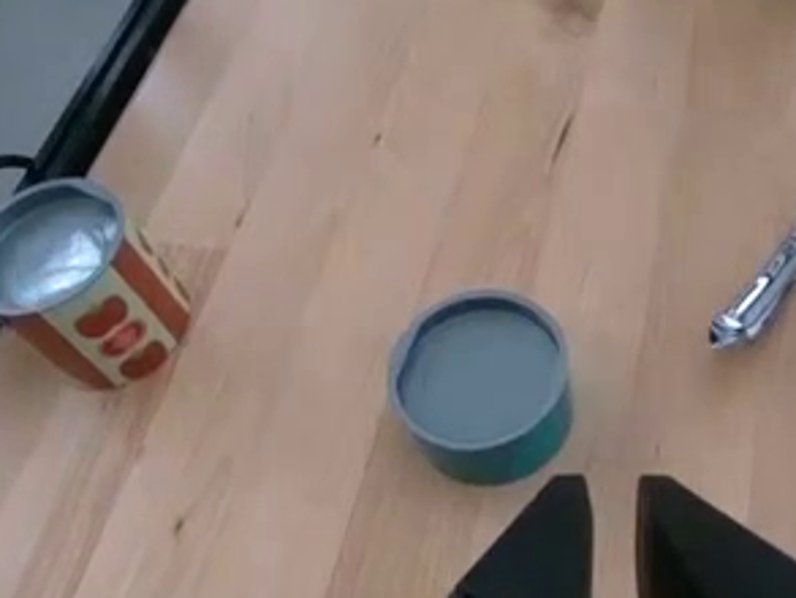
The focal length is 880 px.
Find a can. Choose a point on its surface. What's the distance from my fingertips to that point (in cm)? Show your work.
Where the fingertips would meet: pixel (619, 528), depth ≈ 10.9 cm
Can: pixel (63, 273), depth ≈ 33.0 cm
Forward = object depth - fingertip depth = 33.0 - 10.9 = 22.1 cm
Right of the fingertips ≈ -18.8 cm
Down from the fingertips ≈ -5.8 cm
Straight-line distance = √(forward² + right² + down²) = √(22.1² + (-18.8)² + (-5.8)²) = 29.6 cm
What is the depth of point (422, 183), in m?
0.401
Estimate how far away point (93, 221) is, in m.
0.339
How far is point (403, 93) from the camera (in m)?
0.432
